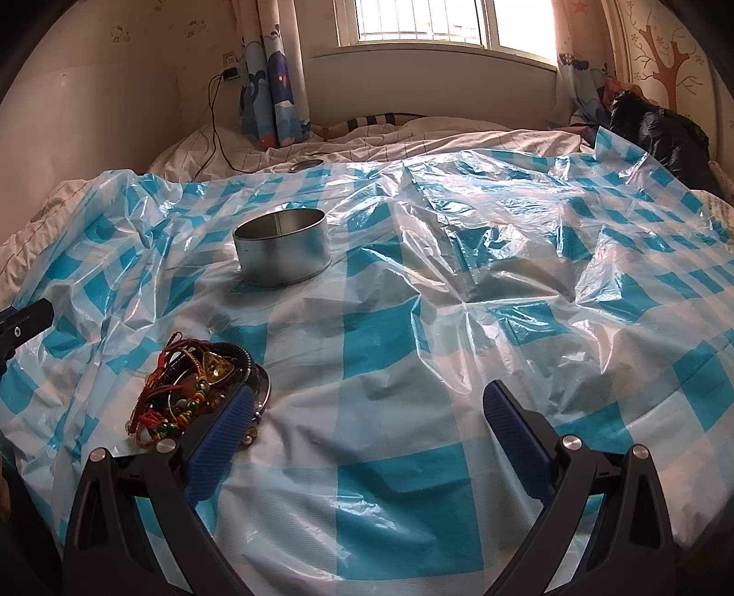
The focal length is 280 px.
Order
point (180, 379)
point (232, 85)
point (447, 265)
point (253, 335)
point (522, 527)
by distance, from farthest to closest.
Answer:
1. point (232, 85)
2. point (447, 265)
3. point (253, 335)
4. point (180, 379)
5. point (522, 527)

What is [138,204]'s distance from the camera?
1.309 feet

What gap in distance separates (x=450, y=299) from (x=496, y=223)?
0.439ft

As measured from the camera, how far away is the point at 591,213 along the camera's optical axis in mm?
325

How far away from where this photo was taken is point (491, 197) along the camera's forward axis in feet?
1.21

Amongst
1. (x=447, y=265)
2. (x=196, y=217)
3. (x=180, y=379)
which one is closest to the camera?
(x=180, y=379)

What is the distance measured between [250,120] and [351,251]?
36.74 inches

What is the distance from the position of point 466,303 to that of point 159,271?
37.3 cm

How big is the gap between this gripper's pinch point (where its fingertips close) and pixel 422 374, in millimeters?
26

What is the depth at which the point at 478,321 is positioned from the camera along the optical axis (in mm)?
176

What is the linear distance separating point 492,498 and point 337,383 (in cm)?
10.3

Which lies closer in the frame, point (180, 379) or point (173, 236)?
point (180, 379)

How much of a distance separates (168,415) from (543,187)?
0.59 m

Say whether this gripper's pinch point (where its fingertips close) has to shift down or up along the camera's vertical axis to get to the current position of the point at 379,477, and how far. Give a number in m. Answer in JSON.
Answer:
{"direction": "down", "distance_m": 0.034}

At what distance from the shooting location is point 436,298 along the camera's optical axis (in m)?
0.21

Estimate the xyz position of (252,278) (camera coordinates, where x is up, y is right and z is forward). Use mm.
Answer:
(28, -114, 259)

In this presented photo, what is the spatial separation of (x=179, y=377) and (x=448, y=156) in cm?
62.0

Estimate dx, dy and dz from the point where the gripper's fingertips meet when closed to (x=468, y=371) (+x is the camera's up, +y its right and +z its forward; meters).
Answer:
(0.004, 0.050, 0.007)

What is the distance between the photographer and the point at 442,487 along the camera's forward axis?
3.53 inches

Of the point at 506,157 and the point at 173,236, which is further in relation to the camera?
the point at 506,157

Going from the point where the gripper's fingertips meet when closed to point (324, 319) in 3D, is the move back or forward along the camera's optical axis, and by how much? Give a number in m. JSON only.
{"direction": "forward", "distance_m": 0.073}

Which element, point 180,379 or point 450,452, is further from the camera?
point 180,379

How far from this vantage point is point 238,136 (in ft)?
2.59

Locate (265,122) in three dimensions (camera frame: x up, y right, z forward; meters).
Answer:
(0.640, -0.355, 0.773)

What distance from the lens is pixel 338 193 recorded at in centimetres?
46.9

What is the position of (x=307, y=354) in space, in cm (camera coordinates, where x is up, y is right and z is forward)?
(-3.1, -4.0, 18.0)

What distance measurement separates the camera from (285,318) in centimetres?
20.8
